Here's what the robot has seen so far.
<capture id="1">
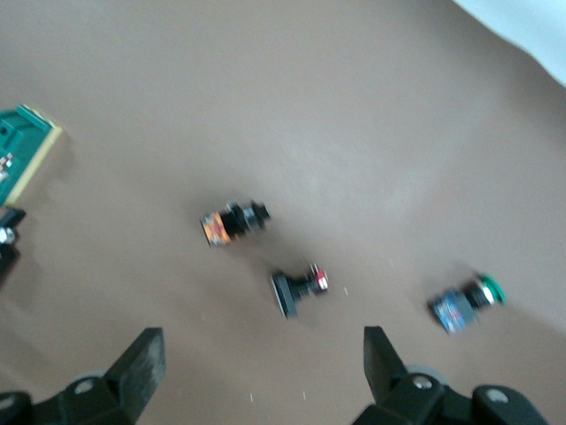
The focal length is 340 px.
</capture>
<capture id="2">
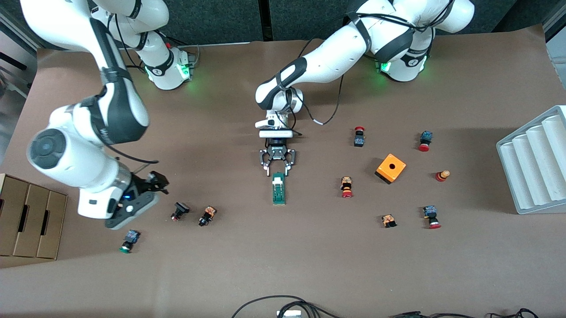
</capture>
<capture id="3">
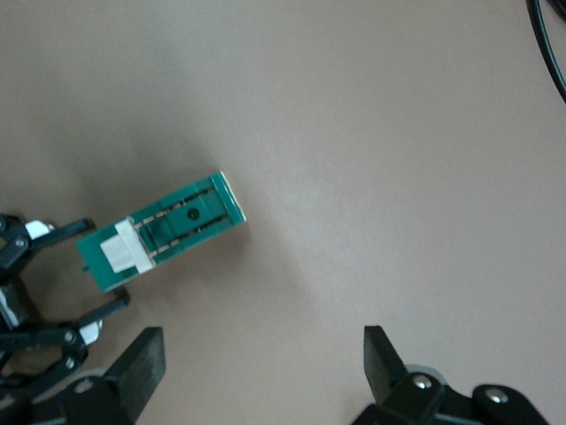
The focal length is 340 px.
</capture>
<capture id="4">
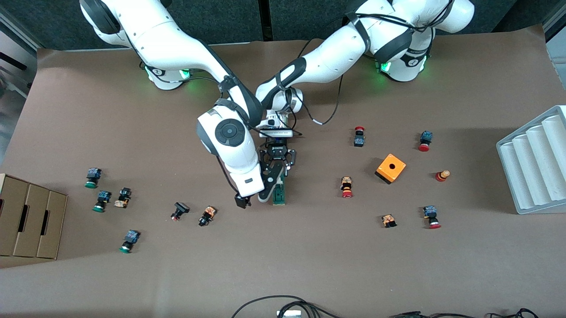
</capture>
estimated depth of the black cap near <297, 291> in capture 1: 40.7 cm
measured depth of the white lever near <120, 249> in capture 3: 23.5 cm
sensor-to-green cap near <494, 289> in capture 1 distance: 39.3 cm
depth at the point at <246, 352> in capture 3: 29.5 cm
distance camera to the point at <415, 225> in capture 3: 30.7 cm
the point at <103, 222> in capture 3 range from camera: 27.8 cm
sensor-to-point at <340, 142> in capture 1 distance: 41.5 cm
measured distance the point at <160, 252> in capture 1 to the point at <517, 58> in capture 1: 49.4 cm
